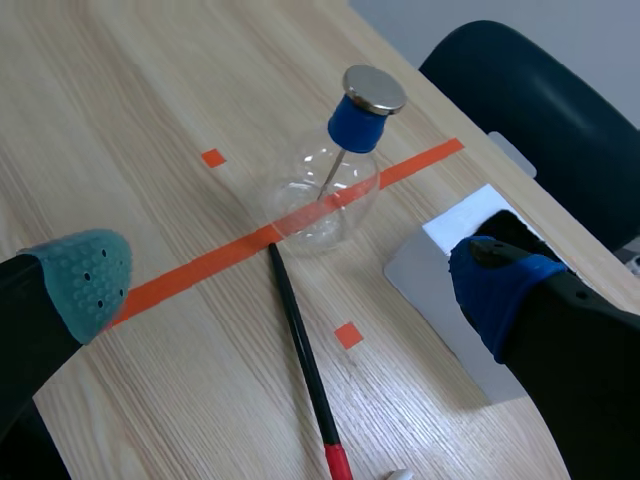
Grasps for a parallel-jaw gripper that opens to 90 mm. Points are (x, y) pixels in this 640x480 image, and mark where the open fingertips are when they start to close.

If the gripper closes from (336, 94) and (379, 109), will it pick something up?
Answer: No

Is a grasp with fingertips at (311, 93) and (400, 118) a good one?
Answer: Yes

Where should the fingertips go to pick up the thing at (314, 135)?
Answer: [[331, 87], [379, 156]]

